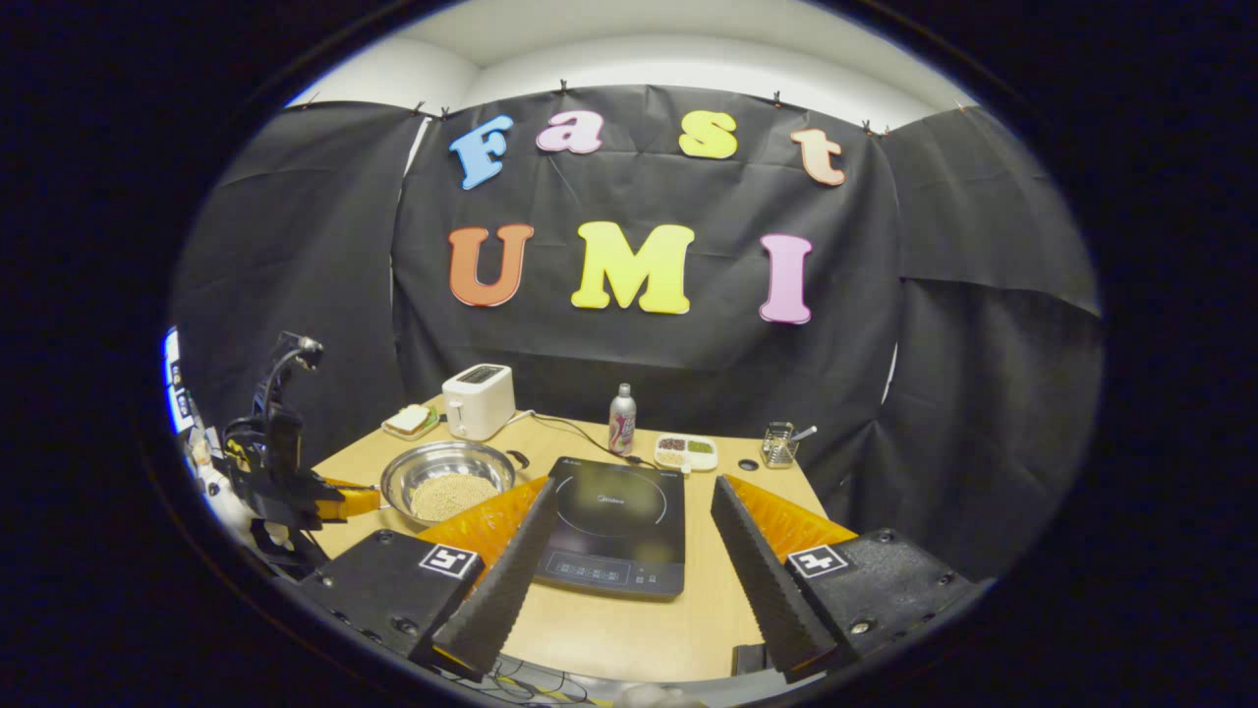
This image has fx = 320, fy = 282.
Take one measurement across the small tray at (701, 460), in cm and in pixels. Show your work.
Actual size ≈ 15.5 cm
Edge pixels: (654, 449), (716, 455)
Apparent size = √((716 − 654)² + (455 − 449)²) = 62 px
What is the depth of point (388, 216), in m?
0.82
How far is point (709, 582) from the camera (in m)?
0.35
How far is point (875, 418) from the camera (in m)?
0.85
